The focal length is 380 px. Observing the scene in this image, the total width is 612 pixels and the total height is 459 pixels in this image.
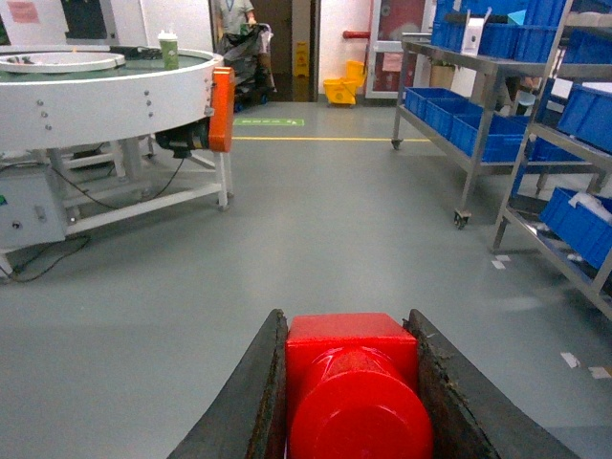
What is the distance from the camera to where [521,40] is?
208.0 cm

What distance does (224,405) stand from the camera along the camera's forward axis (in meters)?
0.068

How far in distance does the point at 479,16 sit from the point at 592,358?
1.934 m

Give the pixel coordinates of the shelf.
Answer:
[489, 97]

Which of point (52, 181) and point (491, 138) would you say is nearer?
point (52, 181)

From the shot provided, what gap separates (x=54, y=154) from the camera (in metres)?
2.007

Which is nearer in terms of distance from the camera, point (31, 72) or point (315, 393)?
point (315, 393)

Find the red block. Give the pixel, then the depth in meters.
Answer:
(352, 382), 0.071 meters

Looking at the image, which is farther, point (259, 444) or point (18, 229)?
point (18, 229)

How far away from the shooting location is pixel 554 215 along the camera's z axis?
1717 millimetres

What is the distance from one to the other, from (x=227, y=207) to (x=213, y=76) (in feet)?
2.577

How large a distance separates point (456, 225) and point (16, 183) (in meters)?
2.187

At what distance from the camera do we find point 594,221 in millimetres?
1503

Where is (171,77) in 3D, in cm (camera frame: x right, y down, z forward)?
(-61.2, -71.1, 169.2)

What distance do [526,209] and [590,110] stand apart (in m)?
0.585

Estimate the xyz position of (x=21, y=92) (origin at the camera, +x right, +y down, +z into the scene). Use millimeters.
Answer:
(-1032, -526, 1376)

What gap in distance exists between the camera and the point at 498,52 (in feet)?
7.336

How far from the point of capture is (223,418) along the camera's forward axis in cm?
6.6

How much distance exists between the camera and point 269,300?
1.676 meters
